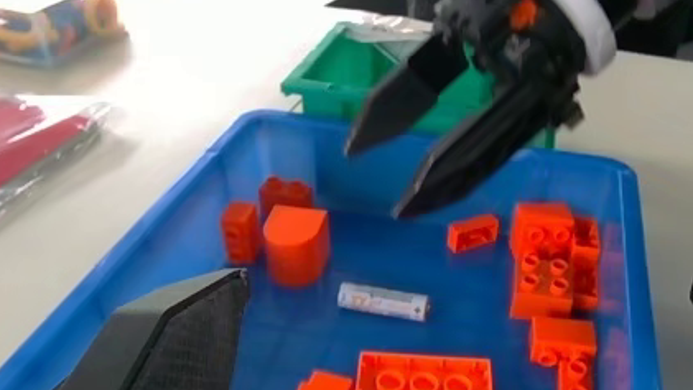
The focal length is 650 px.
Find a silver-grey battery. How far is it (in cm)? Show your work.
Position in the image: (382, 301)
Endpoints: (338, 294), (429, 309)
Size in pixels = √((429 − 338)² + (309 − 294)²) = 92 px
True size ≈ 4.7 cm
Distance = focal length × true size ÷ size in pixels = 650 × 4.7 ÷ 92 = 33.2 cm
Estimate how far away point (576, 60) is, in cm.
25.3
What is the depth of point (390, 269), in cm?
36.8
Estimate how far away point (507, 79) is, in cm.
25.6
